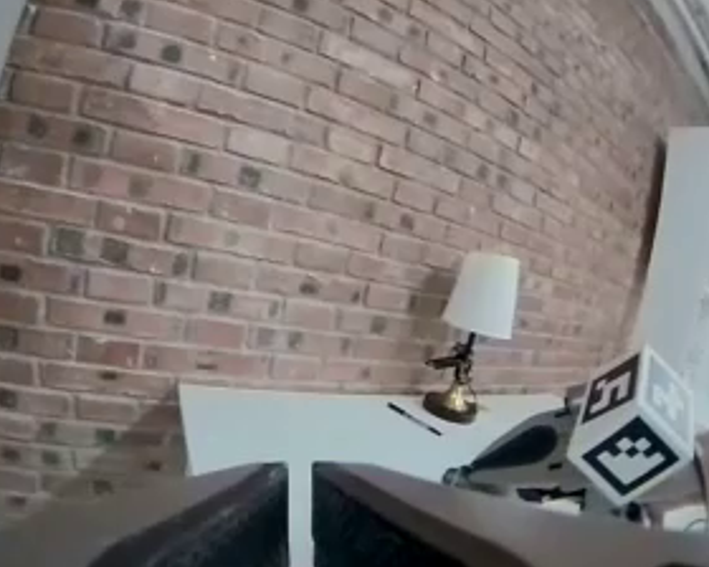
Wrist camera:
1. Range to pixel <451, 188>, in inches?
34.8
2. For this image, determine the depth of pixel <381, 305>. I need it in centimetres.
84.6
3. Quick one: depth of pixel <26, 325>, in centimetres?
49.0
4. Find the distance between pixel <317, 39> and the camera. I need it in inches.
25.4
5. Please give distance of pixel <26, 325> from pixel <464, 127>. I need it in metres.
0.994
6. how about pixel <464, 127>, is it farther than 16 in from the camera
yes
